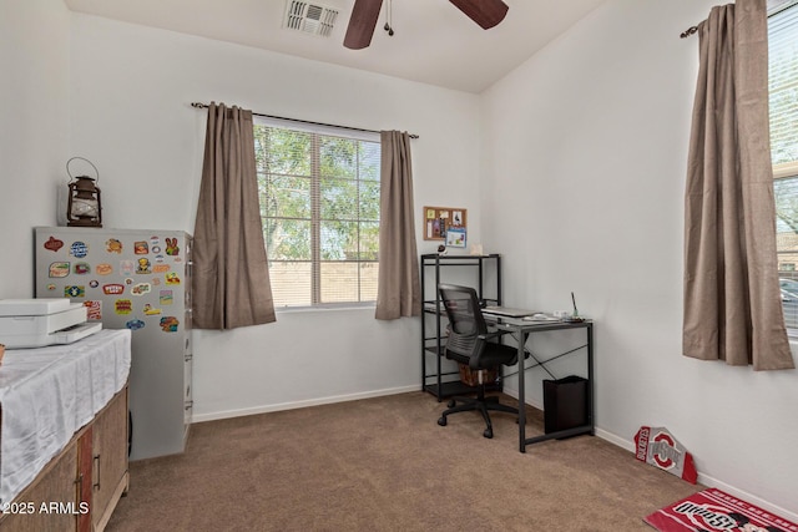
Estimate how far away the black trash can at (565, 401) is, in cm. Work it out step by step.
Endpoints: (565, 376), (565, 430)
True span ≈ 35.5 cm
Span in pixels = 430 − 376 = 54 px
Focal length ≈ 410 px
Depth = focal length × true span ÷ span in pixels = 410 × 35.5 ÷ 54 = 269.5 cm
